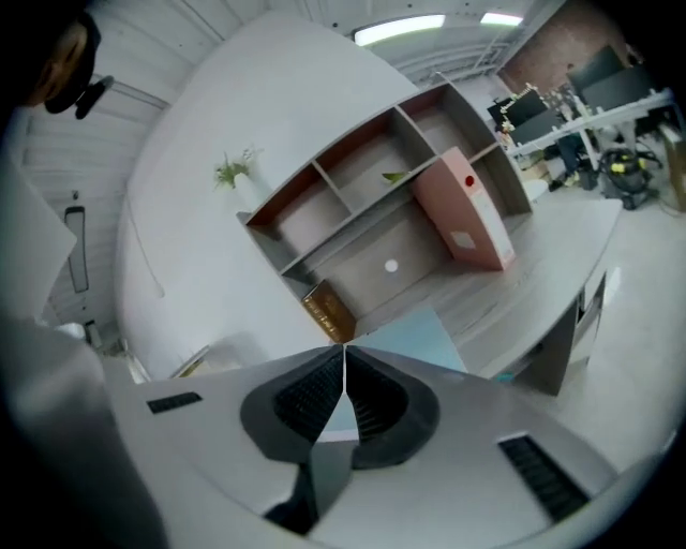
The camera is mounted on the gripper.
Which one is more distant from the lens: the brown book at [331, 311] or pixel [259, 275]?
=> Pixel [259, 275]
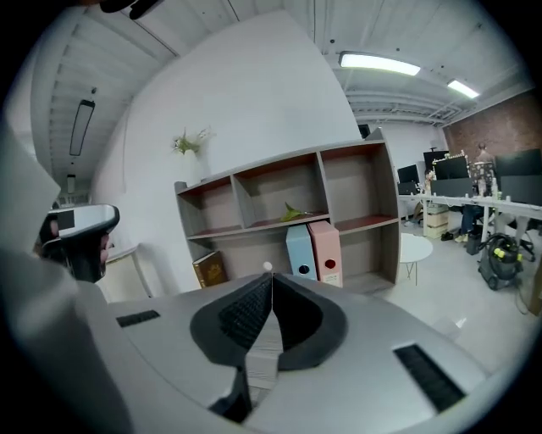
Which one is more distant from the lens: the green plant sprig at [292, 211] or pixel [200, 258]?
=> Pixel [200, 258]
